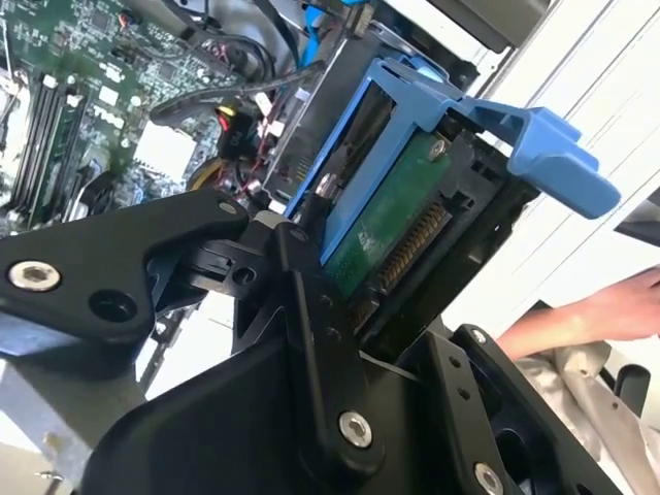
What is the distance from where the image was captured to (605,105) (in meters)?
0.372

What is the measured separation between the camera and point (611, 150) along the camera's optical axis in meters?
0.392

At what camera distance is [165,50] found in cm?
33.4

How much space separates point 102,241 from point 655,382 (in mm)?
1055

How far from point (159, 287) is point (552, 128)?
9.1 centimetres

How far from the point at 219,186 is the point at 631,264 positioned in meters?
0.590

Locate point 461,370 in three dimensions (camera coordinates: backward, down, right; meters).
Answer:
(-0.094, 0.029, 0.031)

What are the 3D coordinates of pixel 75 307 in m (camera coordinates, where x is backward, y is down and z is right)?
(-0.064, 0.010, -0.040)

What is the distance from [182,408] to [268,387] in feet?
0.053

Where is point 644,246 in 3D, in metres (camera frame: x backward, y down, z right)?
(-0.561, 0.002, 0.438)

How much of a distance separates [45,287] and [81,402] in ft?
0.062

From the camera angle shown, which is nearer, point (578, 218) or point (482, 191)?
point (482, 191)

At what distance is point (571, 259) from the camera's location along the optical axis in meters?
0.459

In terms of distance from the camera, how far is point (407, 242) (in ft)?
0.328

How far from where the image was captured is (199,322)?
0.964 feet

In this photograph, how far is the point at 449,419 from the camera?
78mm

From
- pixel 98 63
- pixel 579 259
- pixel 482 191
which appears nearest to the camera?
pixel 482 191

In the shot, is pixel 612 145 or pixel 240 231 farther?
pixel 612 145

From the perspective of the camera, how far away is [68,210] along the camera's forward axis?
33.1cm

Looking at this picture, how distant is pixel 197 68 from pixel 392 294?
313 mm

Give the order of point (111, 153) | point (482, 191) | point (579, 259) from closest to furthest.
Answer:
1. point (482, 191)
2. point (111, 153)
3. point (579, 259)

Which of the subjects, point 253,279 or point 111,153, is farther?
point 111,153

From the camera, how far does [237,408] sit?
0.219ft
